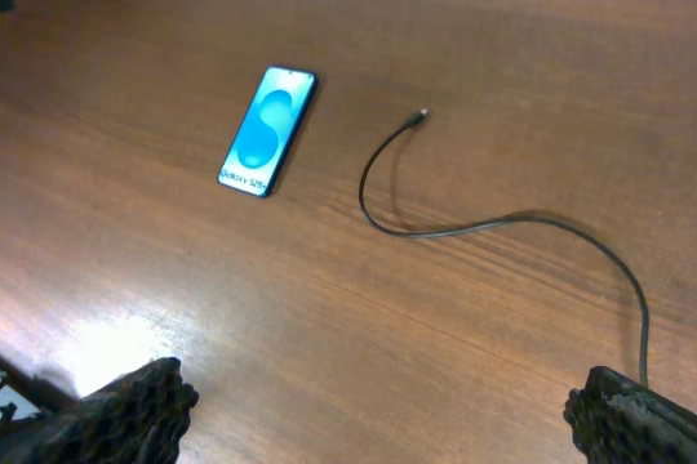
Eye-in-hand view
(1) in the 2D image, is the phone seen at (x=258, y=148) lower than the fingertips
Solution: No.
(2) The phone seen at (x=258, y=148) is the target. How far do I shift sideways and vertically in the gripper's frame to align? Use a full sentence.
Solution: You'd move 15.1 centimeters left and 4.5 centimeters down.
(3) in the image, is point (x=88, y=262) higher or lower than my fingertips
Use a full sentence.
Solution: Point (x=88, y=262) is higher in the image.
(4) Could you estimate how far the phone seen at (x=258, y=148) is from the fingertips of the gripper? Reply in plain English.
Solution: Distance from the fingertips to the phone seen at (x=258, y=148): 44.1 centimeters.
